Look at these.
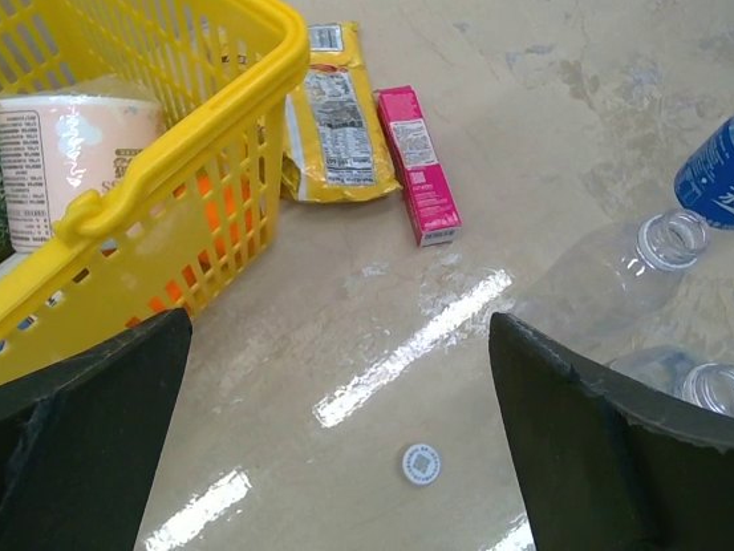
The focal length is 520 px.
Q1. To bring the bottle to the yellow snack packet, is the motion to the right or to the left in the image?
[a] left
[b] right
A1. a

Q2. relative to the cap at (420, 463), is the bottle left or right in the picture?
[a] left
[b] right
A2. b

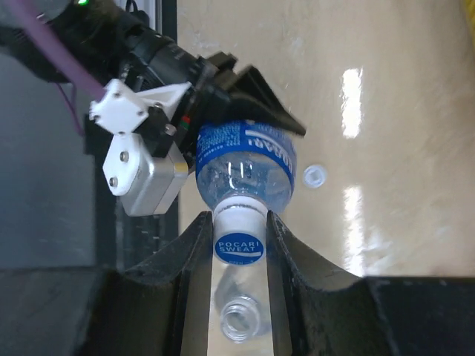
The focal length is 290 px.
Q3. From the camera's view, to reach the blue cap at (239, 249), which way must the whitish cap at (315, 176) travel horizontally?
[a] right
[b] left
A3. b

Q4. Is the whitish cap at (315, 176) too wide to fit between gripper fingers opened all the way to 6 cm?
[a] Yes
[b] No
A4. b

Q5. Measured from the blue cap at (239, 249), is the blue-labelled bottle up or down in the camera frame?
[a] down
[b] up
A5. b

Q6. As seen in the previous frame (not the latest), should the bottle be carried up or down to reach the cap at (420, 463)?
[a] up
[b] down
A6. b

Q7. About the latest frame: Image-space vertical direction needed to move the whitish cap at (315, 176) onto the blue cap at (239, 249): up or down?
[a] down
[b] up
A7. a

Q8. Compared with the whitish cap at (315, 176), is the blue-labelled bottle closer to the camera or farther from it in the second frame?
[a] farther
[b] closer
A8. b

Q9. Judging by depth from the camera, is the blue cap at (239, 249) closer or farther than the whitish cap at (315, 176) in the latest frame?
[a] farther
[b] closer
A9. b

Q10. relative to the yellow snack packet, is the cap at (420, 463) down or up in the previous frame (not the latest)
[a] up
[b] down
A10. b

